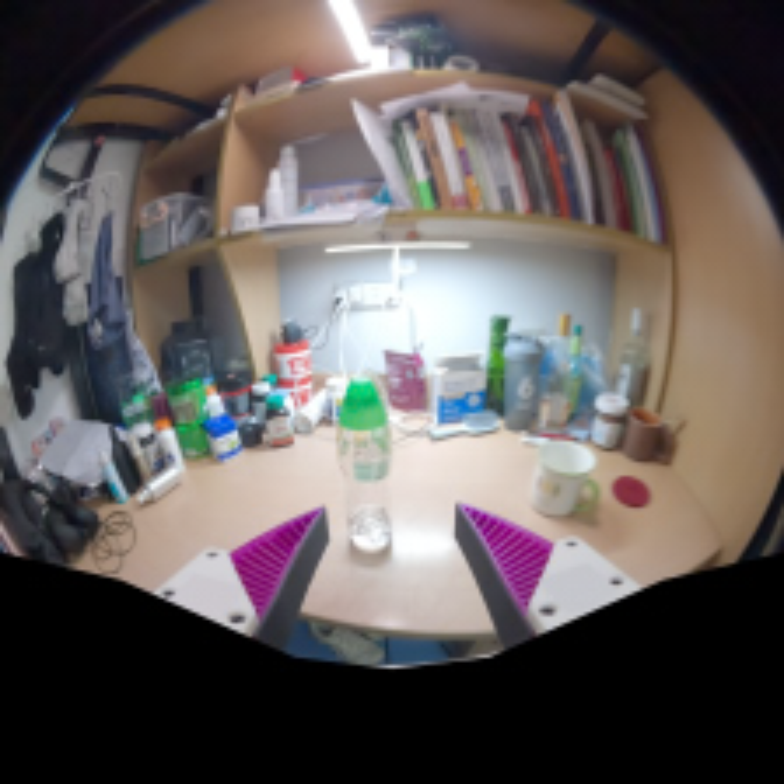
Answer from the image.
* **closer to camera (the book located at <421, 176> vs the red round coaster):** The red round coaster
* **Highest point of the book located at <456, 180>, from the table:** 63.8 centimeters
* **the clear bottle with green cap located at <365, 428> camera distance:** 31.9 centimeters
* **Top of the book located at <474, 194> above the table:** 64.3 centimeters
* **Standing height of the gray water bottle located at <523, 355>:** 20.8 centimeters
